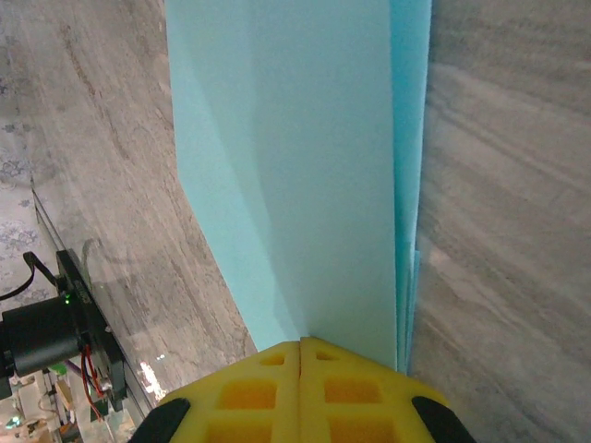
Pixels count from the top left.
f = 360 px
**Between the surface at (449, 31) and the surface at (5, 101), how much farther out is the latter? A rough figure will do. Use a full sentence.**
The distance from the camera to the surface at (5, 101) exceeds that to the surface at (449, 31) by 44 centimetres.

**What is the distance between the surface at (327, 110) and the surface at (360, 142), measured point to point? A rough figure will do. Use a full sentence.**
The Euclidean distance from the surface at (327, 110) to the surface at (360, 142) measures 1 centimetre.

**How far away from the viewer does the surface at (344, 257) sit? A rough figure will do. Use a full sentence.**
The distance between the lens and the surface at (344, 257) is 8 centimetres.

**What distance is the surface at (327, 110) from the camera at? A rough figure will do. Use a full sentence.**
Measured from the camera, the surface at (327, 110) is 7 centimetres away.

